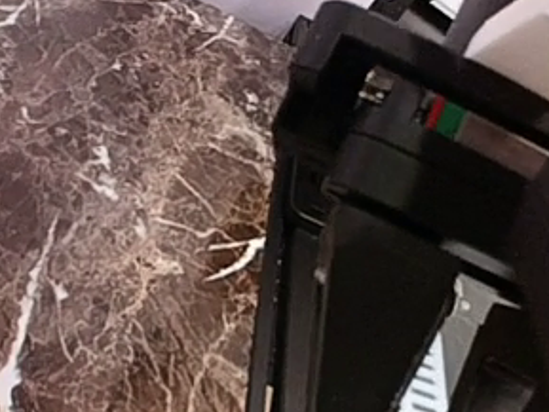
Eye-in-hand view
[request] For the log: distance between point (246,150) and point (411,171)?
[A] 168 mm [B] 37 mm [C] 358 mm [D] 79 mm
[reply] [C]
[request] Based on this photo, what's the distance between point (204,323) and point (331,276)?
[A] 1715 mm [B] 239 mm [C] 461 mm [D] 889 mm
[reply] [B]
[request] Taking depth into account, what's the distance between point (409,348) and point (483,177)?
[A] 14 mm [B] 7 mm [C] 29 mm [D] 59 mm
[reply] [C]
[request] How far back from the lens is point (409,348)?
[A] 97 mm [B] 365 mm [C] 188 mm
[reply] [A]
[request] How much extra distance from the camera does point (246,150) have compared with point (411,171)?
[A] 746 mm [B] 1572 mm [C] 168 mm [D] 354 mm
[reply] [D]
